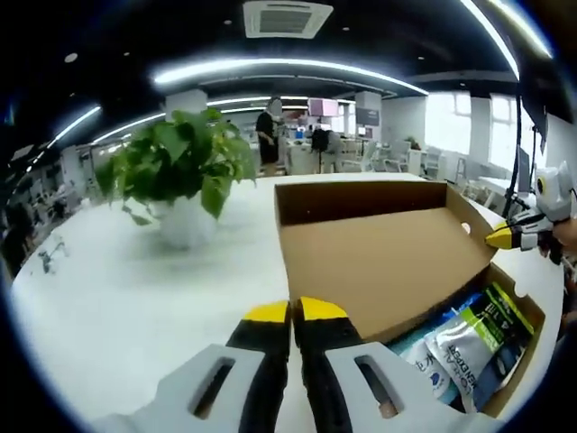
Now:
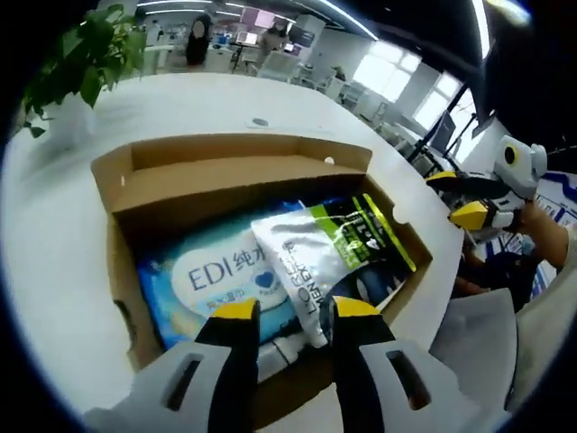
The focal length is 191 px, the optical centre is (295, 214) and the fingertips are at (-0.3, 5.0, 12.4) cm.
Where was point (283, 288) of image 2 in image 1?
[448, 381]
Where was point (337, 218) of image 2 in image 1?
[480, 315]
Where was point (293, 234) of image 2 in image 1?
[453, 338]
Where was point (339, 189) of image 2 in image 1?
[474, 284]
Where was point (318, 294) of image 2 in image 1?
[473, 378]
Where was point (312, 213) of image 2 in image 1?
[463, 316]
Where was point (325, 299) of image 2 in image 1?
[476, 381]
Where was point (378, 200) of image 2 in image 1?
[502, 283]
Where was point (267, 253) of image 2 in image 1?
[437, 358]
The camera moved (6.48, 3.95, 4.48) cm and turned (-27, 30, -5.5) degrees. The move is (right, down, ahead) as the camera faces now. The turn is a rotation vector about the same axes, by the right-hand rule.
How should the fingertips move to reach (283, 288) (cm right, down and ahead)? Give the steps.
In image 1: (448, 381)
Lens distortion: too large to triangulate
Estimated depth ≈ 15.3 cm
Right of the camera ≈ -1.0 cm
Down from the camera ≈ 6.2 cm
From the fingertips = (right, down, depth) - fingertips = (-1.0, 6.2, 15.3) - (-0.3, 5.0, 12.4) = (-0.7, 1.2, 2.9) cm
Between the fingers? no
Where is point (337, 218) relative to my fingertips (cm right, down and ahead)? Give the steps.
In image 1: (480, 315)
Lens distortion: too large to triangulate
Estimated depth ≈ 19.8 cm
Right of the camera = (x - centre x) × depth / focal length = (337 - 295) × 19.8 / 191 = 4.4 cm
Down from the camera = (y - centre y) × depth / focal length = (218 - 214) × 19.8 / 191 = 0.4 cm
From the fingertips = (right, down, depth) - fingertips = (4.4, 0.4, 19.8) - (-0.3, 5.0, 12.4) = (4.7, -4.6, 7.4) cm
Between the fingers? no
